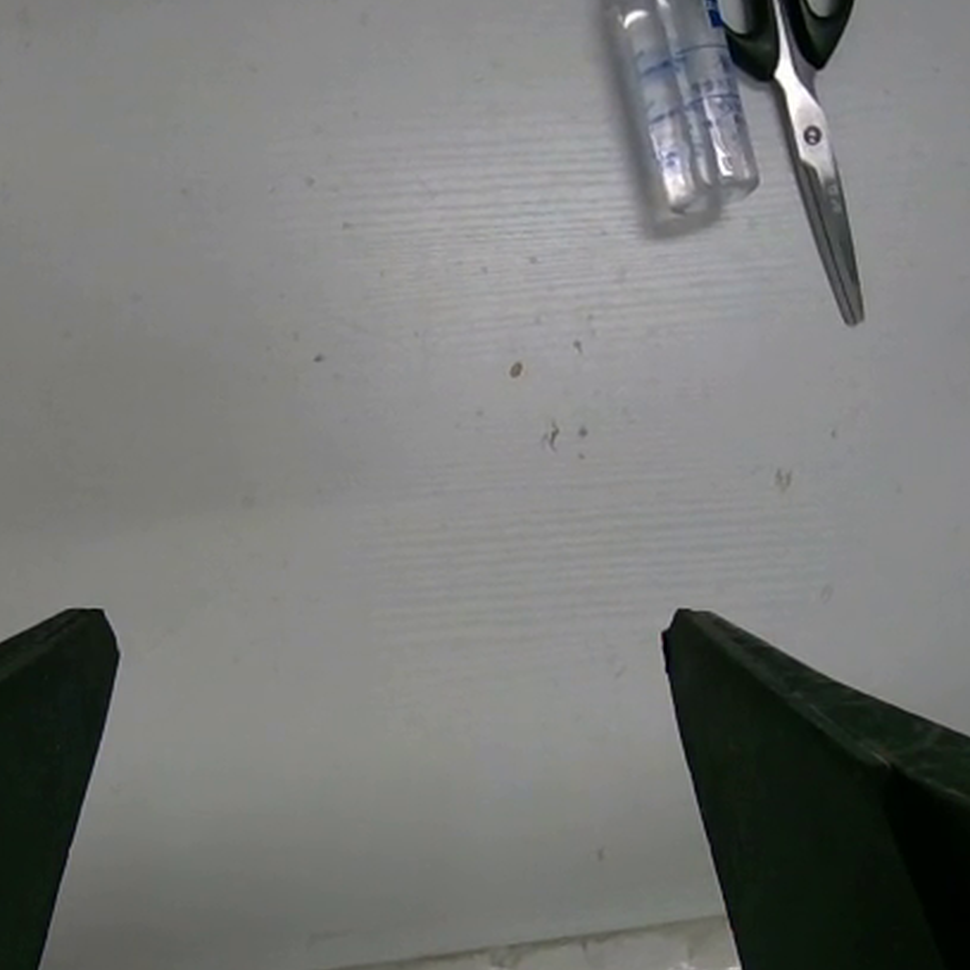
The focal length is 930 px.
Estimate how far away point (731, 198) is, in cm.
33.3
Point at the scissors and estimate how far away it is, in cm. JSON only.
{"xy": [790, 39], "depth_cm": 34.3}
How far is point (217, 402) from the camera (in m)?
0.322
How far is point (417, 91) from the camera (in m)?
0.331
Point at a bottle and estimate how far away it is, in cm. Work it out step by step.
Location: (664, 8)
Opposite edges: (626, 87), (731, 63)
Span in pixels = √((731 - 626)² + (87 - 63)²) = 108 px
True span ≈ 3.6 cm
Depth = focal length · true span / span in pixels = 930 · 3.6 / 108 = 31.0 cm
